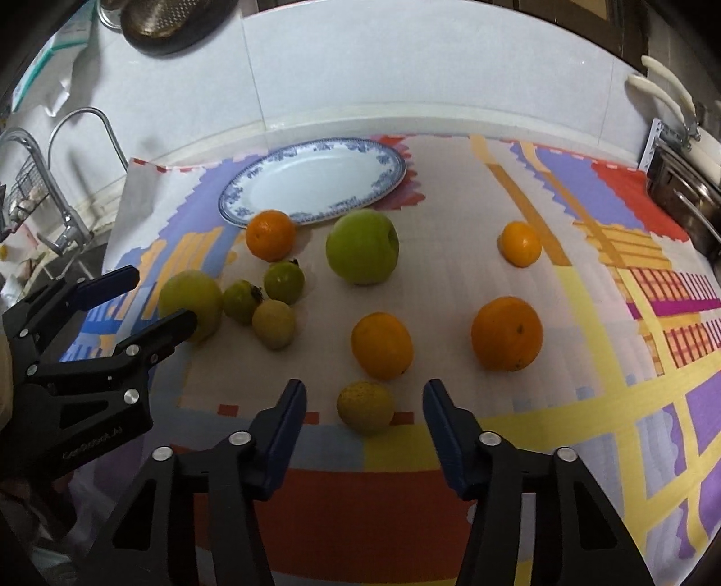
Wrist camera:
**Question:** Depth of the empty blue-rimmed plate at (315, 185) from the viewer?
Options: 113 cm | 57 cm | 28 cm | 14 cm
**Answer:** 28 cm

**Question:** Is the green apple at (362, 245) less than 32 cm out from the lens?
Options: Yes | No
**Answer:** Yes

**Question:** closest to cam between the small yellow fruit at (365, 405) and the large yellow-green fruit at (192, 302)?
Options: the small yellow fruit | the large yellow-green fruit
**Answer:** the small yellow fruit

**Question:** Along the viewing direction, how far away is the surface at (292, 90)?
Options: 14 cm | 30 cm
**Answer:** 30 cm

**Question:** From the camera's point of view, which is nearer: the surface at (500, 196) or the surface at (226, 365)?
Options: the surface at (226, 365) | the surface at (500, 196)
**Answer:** the surface at (226, 365)

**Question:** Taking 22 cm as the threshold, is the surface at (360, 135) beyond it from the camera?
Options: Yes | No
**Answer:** Yes

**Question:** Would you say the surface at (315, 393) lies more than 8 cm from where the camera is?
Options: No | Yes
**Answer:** Yes

